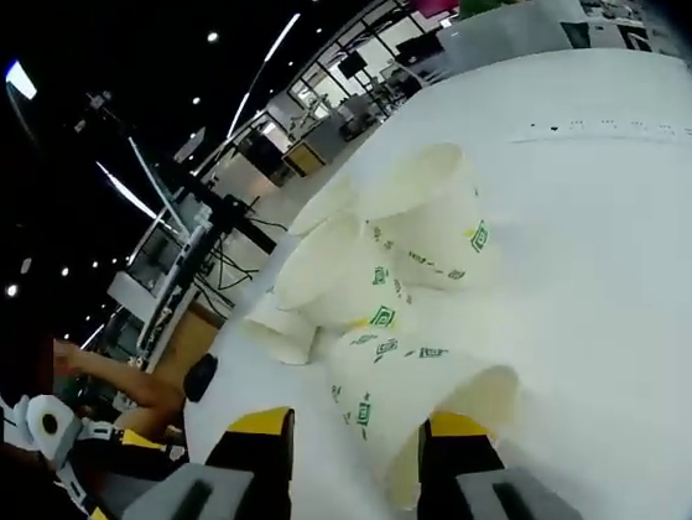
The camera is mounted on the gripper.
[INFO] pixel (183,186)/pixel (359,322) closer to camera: pixel (359,322)
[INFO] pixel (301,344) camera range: 0.225m
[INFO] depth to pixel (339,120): 4.590m
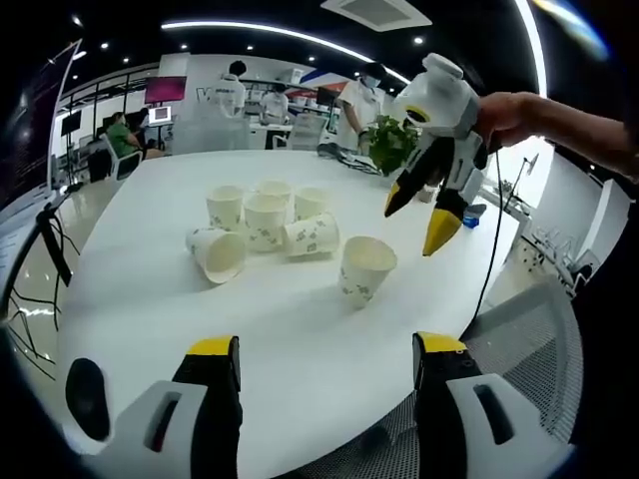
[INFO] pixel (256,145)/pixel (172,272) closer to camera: pixel (172,272)
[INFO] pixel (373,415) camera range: 0.156m
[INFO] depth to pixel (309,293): 0.293m
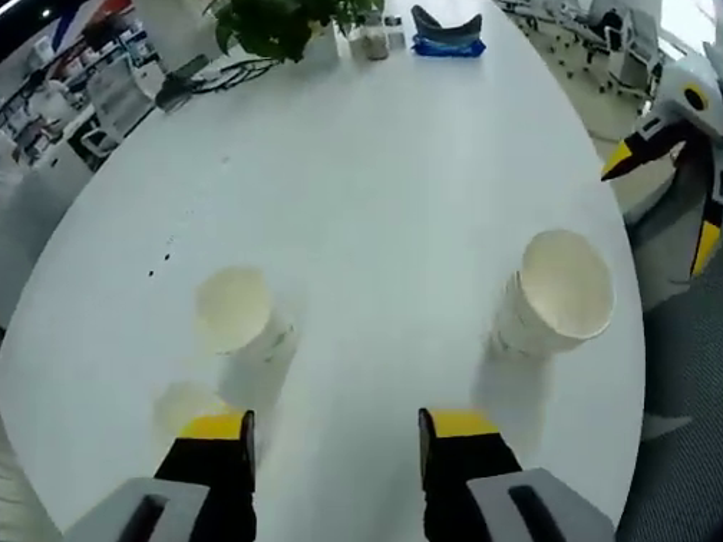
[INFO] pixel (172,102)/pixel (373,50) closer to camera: pixel (373,50)
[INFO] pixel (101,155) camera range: 1.512m
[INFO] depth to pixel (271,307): 0.202m
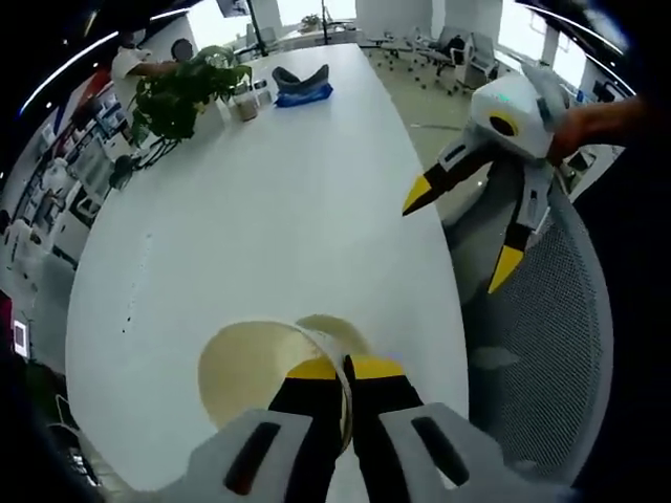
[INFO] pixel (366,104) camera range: 0.522m
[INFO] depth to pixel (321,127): 0.474m
